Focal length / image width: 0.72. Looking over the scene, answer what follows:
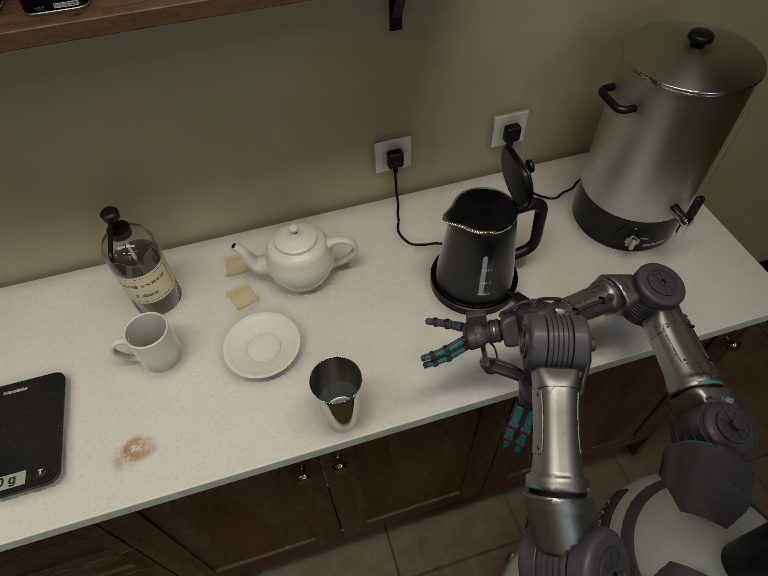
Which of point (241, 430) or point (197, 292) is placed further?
point (197, 292)

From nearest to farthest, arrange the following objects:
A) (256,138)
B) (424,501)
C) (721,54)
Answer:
(721,54)
(256,138)
(424,501)

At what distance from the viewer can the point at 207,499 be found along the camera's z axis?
110.7 centimetres

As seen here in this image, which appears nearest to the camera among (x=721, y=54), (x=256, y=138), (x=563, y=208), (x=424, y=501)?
(x=721, y=54)

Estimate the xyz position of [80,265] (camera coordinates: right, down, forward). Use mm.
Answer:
(-666, -49, 1222)

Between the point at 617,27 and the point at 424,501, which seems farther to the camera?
the point at 424,501

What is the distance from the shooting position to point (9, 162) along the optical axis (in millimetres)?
995

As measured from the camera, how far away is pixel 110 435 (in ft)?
3.24

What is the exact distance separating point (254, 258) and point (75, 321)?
39.1cm

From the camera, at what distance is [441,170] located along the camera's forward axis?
132.4 cm

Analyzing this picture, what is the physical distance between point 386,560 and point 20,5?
1.61 metres

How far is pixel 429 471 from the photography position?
1.38m

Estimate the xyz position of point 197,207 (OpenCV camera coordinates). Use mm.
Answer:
(-401, -173, 1195)

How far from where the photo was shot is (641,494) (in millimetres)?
748

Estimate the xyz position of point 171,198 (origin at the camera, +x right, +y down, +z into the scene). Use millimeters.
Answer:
(-442, -186, 1157)

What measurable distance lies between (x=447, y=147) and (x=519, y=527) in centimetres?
119.4

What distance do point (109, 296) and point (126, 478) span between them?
1.354 ft

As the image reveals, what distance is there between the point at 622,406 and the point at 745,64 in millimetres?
852

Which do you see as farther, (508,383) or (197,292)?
(197,292)

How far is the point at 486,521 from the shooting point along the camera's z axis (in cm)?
174.6

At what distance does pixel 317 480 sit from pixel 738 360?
1.71 m

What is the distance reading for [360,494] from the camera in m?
1.33

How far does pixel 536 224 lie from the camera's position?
107.9 cm
